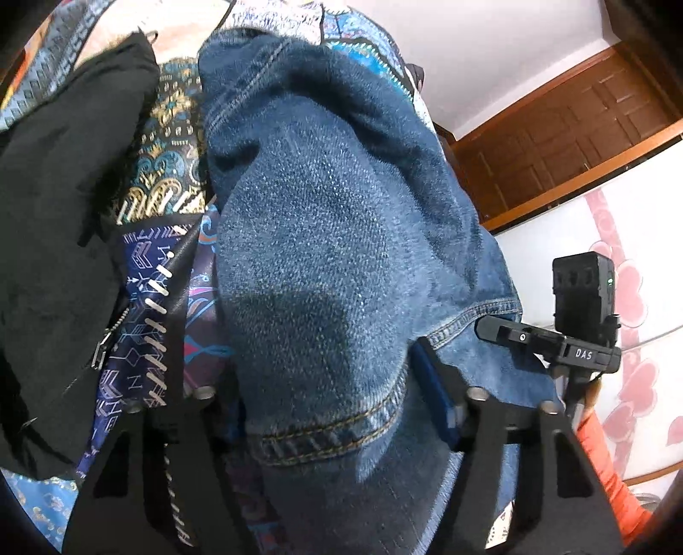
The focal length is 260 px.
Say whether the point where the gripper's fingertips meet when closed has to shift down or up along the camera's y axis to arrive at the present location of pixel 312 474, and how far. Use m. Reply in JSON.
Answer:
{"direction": "down", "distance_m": 0.025}

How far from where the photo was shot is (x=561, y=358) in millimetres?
135

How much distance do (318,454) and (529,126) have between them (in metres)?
2.086

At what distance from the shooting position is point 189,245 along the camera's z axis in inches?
4.59

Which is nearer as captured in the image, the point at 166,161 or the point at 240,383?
the point at 240,383

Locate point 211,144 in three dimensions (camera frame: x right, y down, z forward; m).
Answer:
(-0.063, -0.063, 0.104)

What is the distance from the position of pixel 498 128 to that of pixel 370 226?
2.098 metres

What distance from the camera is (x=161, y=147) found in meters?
0.119

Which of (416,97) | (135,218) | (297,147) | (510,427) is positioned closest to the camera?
(510,427)

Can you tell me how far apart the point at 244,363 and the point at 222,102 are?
11.8 centimetres

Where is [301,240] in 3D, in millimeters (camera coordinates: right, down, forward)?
(-12, -10, 78)

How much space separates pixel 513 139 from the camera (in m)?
1.391

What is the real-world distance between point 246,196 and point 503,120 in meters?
2.128

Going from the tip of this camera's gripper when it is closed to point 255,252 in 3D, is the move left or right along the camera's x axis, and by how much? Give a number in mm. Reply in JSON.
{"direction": "left", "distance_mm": 27}

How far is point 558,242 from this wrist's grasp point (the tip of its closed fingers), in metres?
1.194

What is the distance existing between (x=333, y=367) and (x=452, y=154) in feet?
7.120

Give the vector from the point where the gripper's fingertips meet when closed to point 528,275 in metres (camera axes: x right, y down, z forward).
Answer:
(0.854, -0.032, 0.858)

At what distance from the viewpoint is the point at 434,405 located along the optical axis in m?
0.076

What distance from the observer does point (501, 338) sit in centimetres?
15.6

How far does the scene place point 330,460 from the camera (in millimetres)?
62

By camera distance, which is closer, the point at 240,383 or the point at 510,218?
the point at 240,383

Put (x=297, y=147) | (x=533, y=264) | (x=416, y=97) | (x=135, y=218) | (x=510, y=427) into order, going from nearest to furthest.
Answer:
(x=510, y=427), (x=297, y=147), (x=135, y=218), (x=416, y=97), (x=533, y=264)

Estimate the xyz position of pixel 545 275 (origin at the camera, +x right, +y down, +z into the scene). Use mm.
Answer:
(902, 1, 909)

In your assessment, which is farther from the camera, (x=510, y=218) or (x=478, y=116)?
(x=478, y=116)

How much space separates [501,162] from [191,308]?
201.7 cm

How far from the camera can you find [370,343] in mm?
75

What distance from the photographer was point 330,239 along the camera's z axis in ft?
0.261
